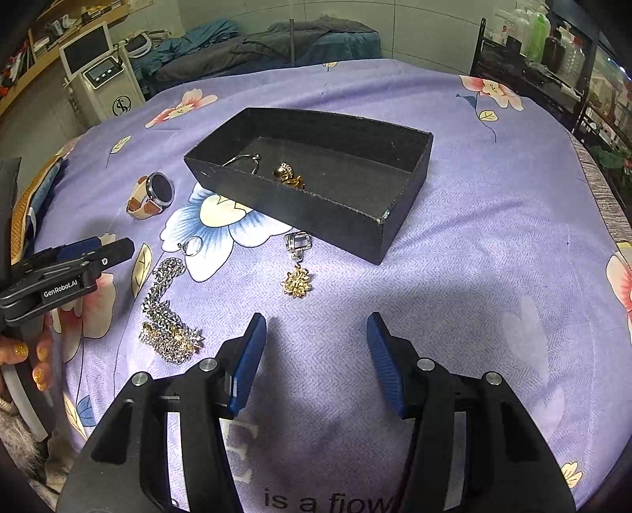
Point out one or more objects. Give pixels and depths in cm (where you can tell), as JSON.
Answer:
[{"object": "gold flower pendant", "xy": [296, 280], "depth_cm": 14.8}, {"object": "cloth", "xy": [493, 276], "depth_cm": 12.4}, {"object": "silver hoop", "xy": [191, 245]}, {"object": "silver ring", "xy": [243, 159]}, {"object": "black open box", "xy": [403, 198], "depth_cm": 12.6}, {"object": "watch", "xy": [153, 196], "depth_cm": 20.2}]

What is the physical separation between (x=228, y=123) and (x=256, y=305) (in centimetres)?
19.2

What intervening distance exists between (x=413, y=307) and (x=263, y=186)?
0.390 feet

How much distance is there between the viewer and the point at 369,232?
0.404 ft

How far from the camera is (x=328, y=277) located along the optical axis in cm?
14.8

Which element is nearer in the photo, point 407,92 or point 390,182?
point 390,182

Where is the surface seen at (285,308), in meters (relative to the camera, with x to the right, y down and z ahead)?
(-0.018, 0.031, 0.140)

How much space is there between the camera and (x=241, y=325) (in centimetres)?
13.8

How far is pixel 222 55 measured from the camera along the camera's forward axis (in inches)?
29.03

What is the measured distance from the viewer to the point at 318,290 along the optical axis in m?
0.145

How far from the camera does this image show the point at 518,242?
12.9 cm

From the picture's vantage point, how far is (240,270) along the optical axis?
161 mm

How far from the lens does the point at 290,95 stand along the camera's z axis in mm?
263

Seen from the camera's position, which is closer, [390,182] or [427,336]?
[427,336]

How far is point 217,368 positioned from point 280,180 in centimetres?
16.7

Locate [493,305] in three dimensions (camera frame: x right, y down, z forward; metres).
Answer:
(0.106, 0.030, 0.114)

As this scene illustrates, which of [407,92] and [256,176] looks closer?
[256,176]

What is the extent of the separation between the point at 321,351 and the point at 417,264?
7.7cm
